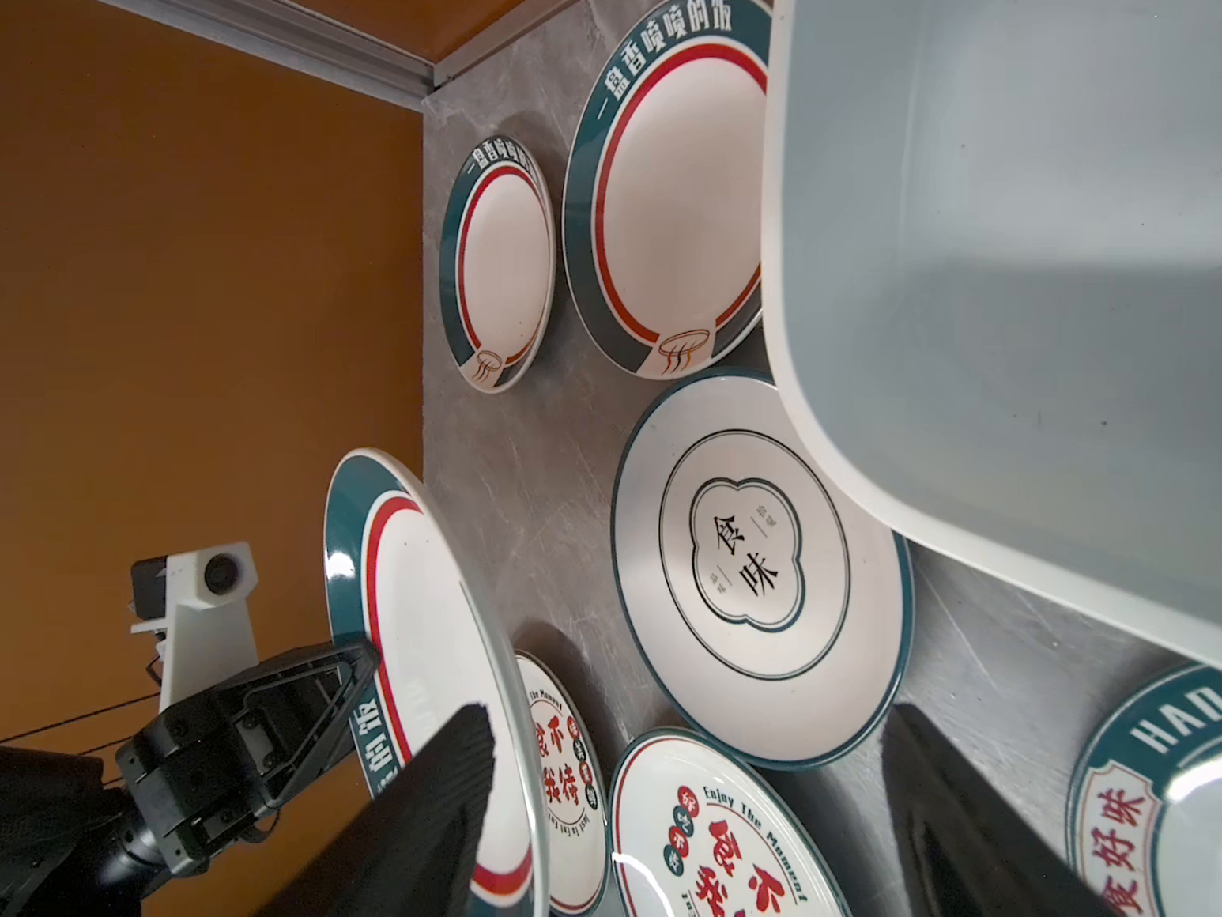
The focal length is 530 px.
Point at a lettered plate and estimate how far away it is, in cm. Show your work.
Location: (763, 575)
Endpoints: (632, 434), (873, 725)
Span in pixels = √((873 − 632)² + (725 − 434)²) = 378 px
True span ≈ 19.9 cm
Depth = focal length × true span / span in pixels = 530 × 19.9 / 378 = 27.9 cm
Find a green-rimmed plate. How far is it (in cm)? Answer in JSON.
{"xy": [663, 174], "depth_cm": 33.9}
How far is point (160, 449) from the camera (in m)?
0.50
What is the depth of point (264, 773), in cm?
26.5
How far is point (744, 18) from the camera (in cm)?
27.0
